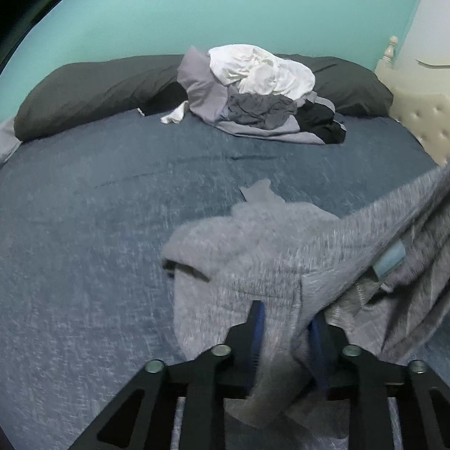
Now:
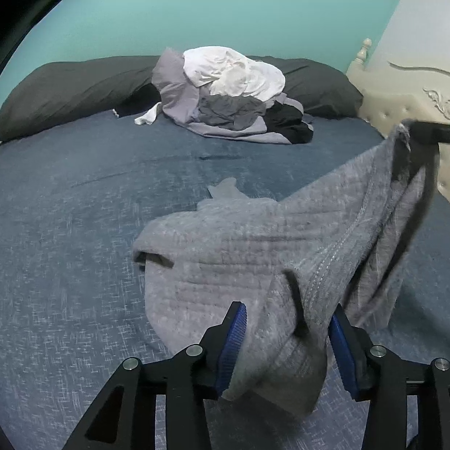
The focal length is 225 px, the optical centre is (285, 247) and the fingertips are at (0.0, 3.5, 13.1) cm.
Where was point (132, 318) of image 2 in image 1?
[159, 327]
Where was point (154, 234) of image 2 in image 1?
[185, 244]
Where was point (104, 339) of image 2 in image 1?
[128, 348]
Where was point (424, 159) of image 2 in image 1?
out of view
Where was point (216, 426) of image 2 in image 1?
[246, 441]
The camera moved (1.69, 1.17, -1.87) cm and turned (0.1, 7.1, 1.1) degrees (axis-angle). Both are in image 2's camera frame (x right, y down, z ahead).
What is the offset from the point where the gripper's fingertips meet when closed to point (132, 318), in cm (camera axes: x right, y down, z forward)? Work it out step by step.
Same point in image 1: (159, 327)
Lens distortion: large, but it has little effect on this depth
With the camera's turn undone = (159, 327) rotated by (-0.1, -7.1, -1.1) degrees = (121, 337)
Shift in y = 337 - 318 = 19 px
Pixels from centre = 337 - 247 = 90 px
Depth = (focal length × move down - pixels from centre × move ahead) / shift = (225 × 1.17 - 90 × (-1.87)) / 19 = (263.25 - (-168.3)) / 19 = 431.55 / 19 = 22.7 cm
Right of the camera ≈ -19.6 cm
Down from the camera ≈ 9.0 cm
Offset = (right, down, depth) - fingertips = (-19.6, 9.0, 22.7) - (0.0, 3.5, 13.1) = (-19.6, 5.5, 9.6) cm
Between the fingers? no
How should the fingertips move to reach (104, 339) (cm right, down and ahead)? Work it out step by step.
Same point in image 1: (128, 348)
Lens distortion: large, but it has little effect on this depth
With the camera's turn undone = (128, 348) rotated by (-0.1, -7.1, -1.1) degrees = (84, 363)
Shift in y = 363 - 339 = 24 px
Pixels from centre = 363 - 247 = 116 px
Depth = (focal length × move down - pixels from centre × move ahead) / shift = (225 × 1.17 - 116 × (-1.87)) / 24 = (263.25 - (-216.92)) / 24 = 480.17 / 24 = 20.0 cm
Right of the camera ≈ -23.4 cm
Down from the camera ≈ 11.9 cm
Offset = (right, down, depth) - fingertips = (-23.4, 11.9, 20.0) - (0.0, 3.5, 13.1) = (-23.4, 8.4, 6.9) cm
Between the fingers? no
